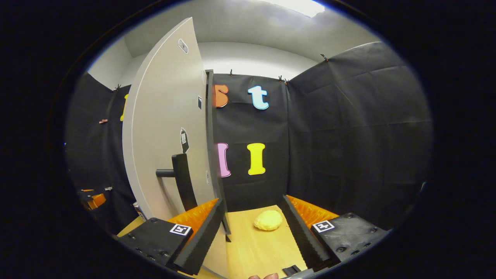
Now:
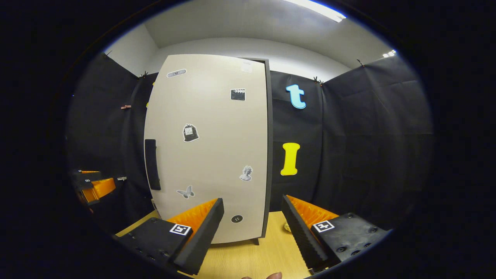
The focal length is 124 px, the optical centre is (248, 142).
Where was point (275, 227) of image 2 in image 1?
[247, 225]
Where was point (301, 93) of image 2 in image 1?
[264, 93]
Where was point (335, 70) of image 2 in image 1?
[303, 66]
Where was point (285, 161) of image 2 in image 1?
[251, 161]
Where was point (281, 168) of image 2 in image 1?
[248, 168]
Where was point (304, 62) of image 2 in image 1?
[271, 61]
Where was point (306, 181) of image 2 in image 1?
[276, 179]
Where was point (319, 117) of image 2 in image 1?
[284, 115]
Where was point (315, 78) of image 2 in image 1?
[280, 77]
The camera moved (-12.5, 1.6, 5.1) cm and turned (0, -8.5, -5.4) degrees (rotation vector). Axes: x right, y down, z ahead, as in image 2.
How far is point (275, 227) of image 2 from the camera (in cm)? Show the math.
In image 1: (247, 225)
Lens distortion: too large to triangulate
Depth by eye ≈ 54.3 cm
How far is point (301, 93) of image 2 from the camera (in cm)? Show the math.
In image 1: (264, 93)
Lens distortion: too large to triangulate
Depth by eye ≈ 93.2 cm
